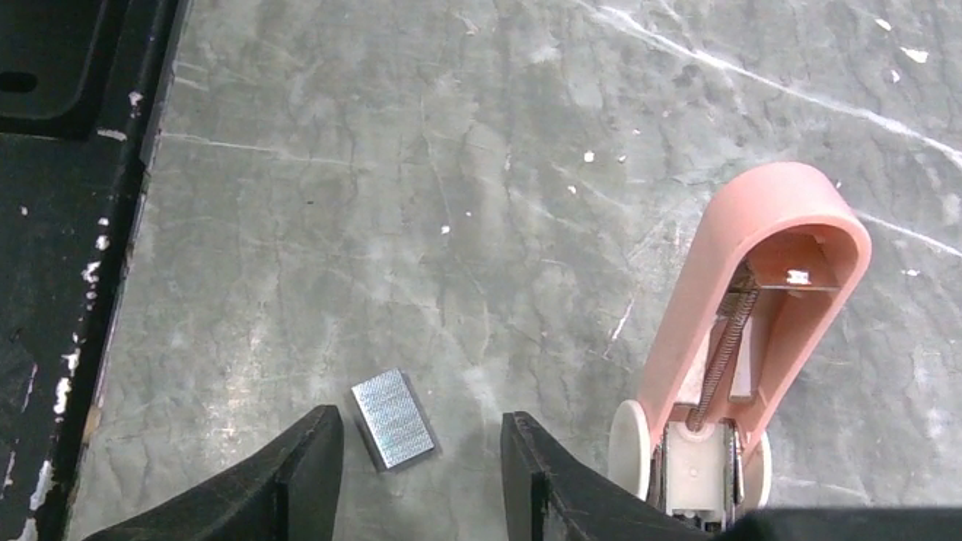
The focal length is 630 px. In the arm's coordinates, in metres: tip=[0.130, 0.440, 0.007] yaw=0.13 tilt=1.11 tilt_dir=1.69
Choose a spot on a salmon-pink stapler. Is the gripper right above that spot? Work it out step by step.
Salmon-pink stapler: pixel (780, 254)
Spot straight below the gripper: (421, 426)
Gap right in the picture ≈ 0.057 m
Gap up in the picture ≈ 0.021 m
Picture right, in the arm's axes = (cos(yaw), sin(yaw)) = (cos(0.13), sin(0.13)) = (0.992, 0.130)
Picture up, in the arm's axes = (-sin(yaw), cos(yaw)) = (-0.130, 0.992)
Move = gap right × picture right + gap up × picture up = 0.057 × (0.992, 0.130) + 0.021 × (-0.130, 0.992) = (0.054, 0.028) m
Goal = tip + move = (0.130, 0.440) + (0.054, 0.028) = (0.184, 0.468) m
Length of the move = √(0.054² + 0.028²) = 0.061 m
Lined up (within 0.02 m)? 0.061 ≥ 0.02, so no
